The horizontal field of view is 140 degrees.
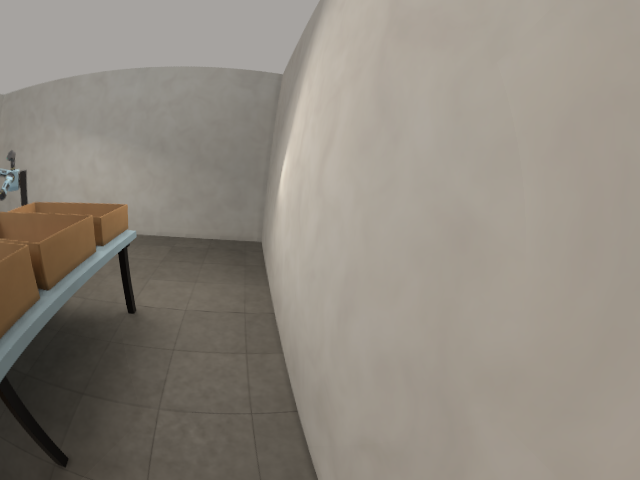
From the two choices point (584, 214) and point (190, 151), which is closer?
point (584, 214)

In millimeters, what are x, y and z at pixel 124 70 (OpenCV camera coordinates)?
(-3407, -2954, 2982)

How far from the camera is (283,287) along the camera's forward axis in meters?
2.09

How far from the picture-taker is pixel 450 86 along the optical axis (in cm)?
40.7

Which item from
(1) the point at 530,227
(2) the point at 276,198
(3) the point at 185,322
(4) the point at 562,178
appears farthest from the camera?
(2) the point at 276,198

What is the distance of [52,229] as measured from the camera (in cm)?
118.4

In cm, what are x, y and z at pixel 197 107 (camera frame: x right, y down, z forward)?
(-202.5, -219.1, 362.9)

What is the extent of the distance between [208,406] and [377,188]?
160.5 centimetres

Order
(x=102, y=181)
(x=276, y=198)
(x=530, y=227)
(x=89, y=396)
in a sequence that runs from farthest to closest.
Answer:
(x=102, y=181), (x=276, y=198), (x=89, y=396), (x=530, y=227)

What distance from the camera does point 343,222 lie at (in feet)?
3.04

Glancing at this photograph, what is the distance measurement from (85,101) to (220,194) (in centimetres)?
333.9

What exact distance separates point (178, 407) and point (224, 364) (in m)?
0.53

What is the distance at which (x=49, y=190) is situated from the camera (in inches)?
122.29

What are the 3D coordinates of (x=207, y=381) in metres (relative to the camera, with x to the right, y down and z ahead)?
(-0.784, 0.986, 1.528)

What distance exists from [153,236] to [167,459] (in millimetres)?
3994

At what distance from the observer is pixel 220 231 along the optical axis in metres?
4.39

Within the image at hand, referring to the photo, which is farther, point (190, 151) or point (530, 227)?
point (190, 151)

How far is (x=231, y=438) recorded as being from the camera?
1144mm

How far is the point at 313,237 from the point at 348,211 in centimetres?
43.8

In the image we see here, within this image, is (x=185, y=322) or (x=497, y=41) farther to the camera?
(x=185, y=322)

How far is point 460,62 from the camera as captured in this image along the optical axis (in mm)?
370

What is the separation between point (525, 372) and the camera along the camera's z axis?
244 millimetres

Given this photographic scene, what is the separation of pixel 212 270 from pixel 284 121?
2.08 metres
